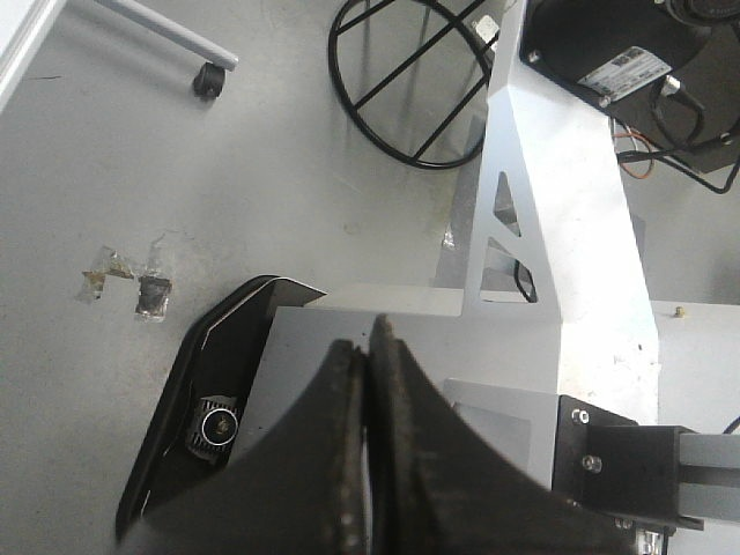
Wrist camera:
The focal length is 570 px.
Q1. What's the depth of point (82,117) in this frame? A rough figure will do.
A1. 1.0 m

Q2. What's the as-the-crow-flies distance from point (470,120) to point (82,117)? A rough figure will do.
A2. 0.9 m

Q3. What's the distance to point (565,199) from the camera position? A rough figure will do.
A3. 0.5 m

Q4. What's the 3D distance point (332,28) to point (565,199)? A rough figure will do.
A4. 1.0 m

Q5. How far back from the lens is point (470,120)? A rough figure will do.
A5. 1.5 m

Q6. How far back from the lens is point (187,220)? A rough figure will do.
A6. 1.0 m

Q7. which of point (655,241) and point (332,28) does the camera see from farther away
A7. point (655,241)

